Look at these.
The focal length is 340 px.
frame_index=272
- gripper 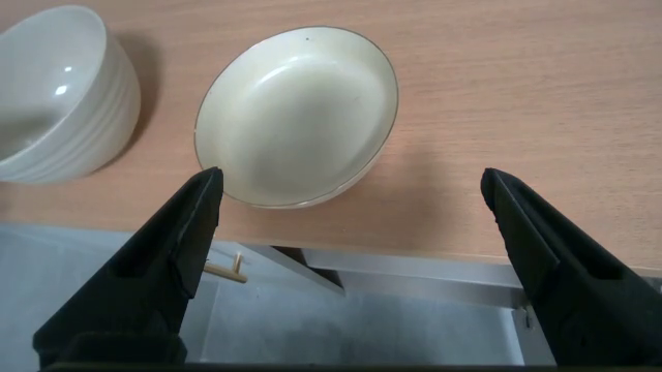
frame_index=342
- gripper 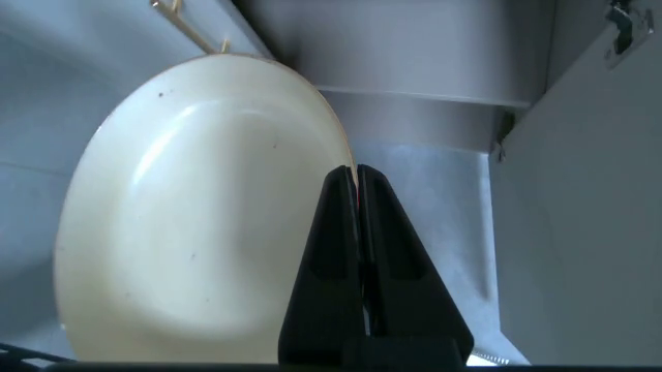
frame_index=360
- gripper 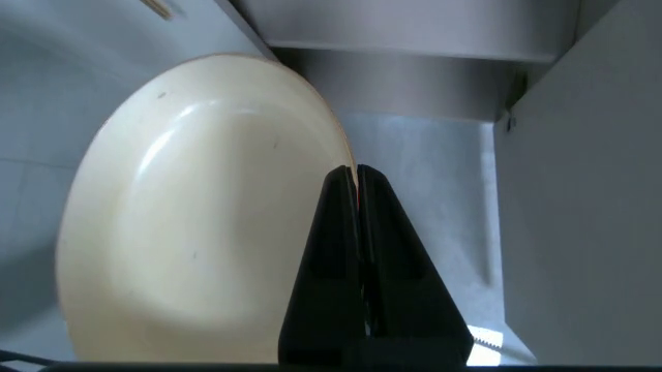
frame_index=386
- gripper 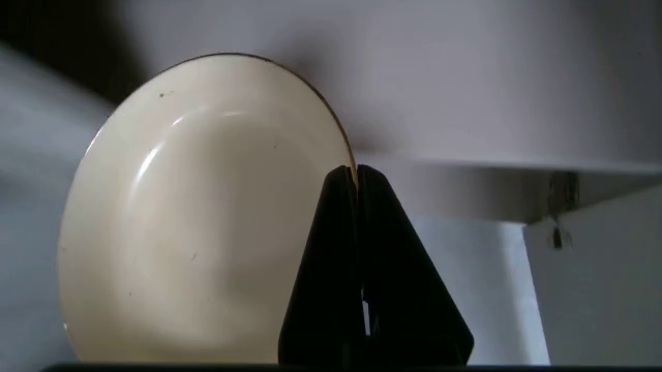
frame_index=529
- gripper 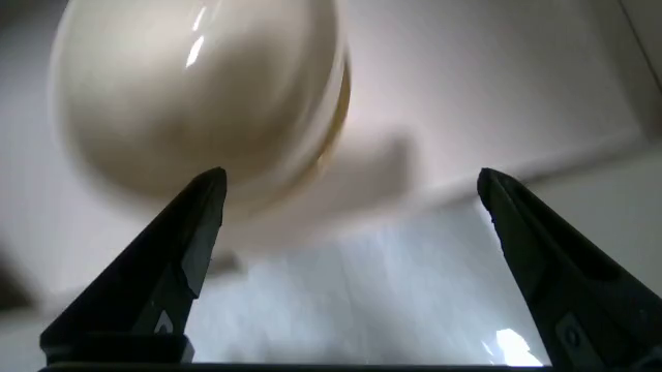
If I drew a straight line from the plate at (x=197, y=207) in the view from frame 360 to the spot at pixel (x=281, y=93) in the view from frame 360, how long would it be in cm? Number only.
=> 7.0
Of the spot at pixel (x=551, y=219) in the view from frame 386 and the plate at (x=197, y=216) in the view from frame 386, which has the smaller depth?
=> plate at (x=197, y=216) in the view from frame 386
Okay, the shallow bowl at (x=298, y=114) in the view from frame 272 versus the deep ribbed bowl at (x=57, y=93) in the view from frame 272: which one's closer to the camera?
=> shallow bowl
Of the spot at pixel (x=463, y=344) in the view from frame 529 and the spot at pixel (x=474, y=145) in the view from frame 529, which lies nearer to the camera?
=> spot at pixel (x=474, y=145) in the view from frame 529
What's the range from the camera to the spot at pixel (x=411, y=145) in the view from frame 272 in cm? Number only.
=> 21.0
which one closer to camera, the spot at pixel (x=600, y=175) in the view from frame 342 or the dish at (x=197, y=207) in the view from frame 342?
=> dish at (x=197, y=207) in the view from frame 342
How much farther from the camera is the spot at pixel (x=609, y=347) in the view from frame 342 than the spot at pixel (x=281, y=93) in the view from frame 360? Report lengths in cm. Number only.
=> 14.7
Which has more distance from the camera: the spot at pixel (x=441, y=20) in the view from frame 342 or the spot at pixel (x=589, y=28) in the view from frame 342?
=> spot at pixel (x=441, y=20) in the view from frame 342
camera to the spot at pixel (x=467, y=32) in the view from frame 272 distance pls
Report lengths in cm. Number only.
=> 23.7
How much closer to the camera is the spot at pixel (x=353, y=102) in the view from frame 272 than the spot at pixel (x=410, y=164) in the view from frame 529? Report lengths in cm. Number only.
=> 23.6
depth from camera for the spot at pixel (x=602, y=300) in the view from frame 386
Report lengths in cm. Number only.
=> 32.4
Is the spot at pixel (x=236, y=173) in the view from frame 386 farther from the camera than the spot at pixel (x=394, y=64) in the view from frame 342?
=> No
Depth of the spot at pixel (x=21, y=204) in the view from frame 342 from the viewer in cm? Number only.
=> 60.9
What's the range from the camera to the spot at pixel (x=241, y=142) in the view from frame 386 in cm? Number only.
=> 16.5
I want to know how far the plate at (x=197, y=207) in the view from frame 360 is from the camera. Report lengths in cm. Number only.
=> 16.9
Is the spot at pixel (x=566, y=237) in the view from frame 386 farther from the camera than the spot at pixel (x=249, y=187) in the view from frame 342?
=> Yes
